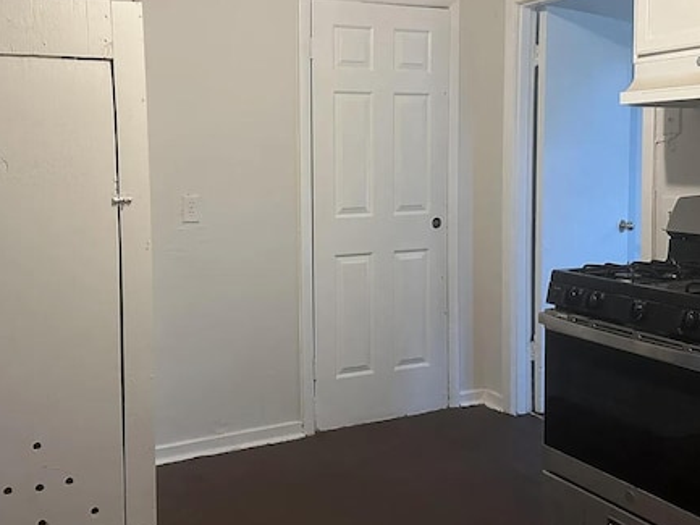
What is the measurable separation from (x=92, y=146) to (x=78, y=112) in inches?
4.5

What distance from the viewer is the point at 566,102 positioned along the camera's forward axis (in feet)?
14.1

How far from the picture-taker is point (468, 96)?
432cm

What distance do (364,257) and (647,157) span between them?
1377 mm

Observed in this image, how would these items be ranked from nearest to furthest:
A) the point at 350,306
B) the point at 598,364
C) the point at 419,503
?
1. the point at 598,364
2. the point at 419,503
3. the point at 350,306

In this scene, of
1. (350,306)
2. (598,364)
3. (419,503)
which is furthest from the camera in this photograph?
(350,306)

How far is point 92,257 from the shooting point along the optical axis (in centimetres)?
272

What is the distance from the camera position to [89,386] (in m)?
2.76

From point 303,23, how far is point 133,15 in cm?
126

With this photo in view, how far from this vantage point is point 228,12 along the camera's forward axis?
3.66 m

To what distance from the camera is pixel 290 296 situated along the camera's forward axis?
13.0ft

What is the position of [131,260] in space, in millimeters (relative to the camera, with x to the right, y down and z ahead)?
(-712, -5, 2785)

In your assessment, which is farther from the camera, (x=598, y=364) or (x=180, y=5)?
(x=180, y=5)

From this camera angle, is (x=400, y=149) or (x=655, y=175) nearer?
(x=655, y=175)

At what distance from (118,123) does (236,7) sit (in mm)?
1188

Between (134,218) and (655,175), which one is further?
(655,175)

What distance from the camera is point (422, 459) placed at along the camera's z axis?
3.75 meters

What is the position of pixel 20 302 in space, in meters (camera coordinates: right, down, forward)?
(-1.02, 0.13, 2.62)

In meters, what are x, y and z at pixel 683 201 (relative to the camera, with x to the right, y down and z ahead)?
(1.18, -0.22, 3.12)

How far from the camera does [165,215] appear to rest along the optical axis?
11.8ft

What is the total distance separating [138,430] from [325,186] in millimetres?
1579

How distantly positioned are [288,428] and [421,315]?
0.88m

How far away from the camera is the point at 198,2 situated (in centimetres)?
359
